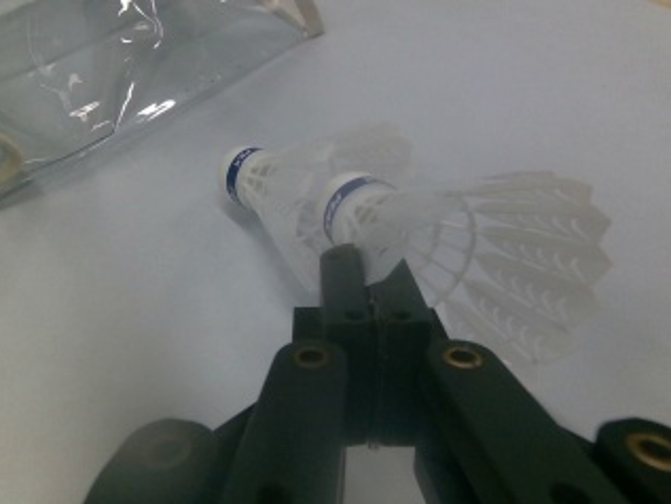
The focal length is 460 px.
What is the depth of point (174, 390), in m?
0.163
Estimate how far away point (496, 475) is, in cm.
5.0
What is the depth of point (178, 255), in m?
0.197
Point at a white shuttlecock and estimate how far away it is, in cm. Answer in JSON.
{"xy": [462, 248], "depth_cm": 14.1}
